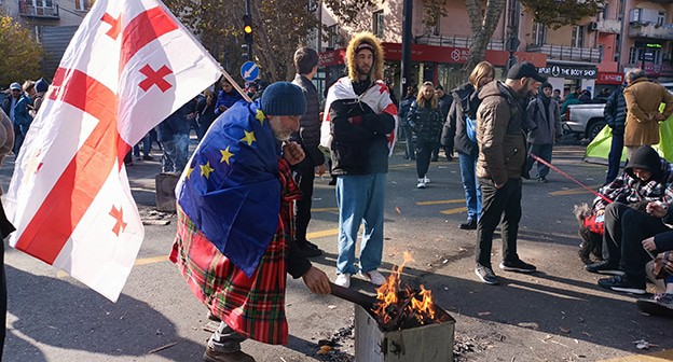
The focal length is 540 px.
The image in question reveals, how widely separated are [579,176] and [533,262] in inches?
238

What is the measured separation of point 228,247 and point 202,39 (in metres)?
30.2

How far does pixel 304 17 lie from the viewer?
25.0 meters

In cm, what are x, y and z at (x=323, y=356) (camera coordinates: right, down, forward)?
(-8, 109, 334)

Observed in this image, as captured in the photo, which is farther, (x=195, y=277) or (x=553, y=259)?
(x=553, y=259)

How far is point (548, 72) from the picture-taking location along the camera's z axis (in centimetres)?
3272

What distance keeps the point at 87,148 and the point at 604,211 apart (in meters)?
4.22

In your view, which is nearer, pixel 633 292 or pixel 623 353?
pixel 623 353

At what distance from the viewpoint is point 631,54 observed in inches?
1668

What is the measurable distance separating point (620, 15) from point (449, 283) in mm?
43254

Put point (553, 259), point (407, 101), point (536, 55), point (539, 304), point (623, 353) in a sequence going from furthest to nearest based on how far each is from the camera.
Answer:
point (536, 55) > point (407, 101) > point (553, 259) > point (539, 304) > point (623, 353)

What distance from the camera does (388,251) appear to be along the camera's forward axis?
5434 mm

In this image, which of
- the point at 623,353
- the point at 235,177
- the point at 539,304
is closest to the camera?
the point at 235,177

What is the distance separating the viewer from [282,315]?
2.81 meters

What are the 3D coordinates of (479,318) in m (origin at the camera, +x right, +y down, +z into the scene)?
(1.04, 1.00, 3.91)

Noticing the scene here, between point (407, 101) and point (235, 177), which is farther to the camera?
point (407, 101)

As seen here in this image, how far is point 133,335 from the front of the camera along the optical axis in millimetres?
3602

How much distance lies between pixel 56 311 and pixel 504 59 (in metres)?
28.3

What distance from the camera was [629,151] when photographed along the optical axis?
322 inches

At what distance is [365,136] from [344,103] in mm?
302

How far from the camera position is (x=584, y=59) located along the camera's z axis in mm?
36750

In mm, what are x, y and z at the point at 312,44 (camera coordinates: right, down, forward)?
(-1964, -11045, 43562)

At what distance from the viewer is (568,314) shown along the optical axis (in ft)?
13.1
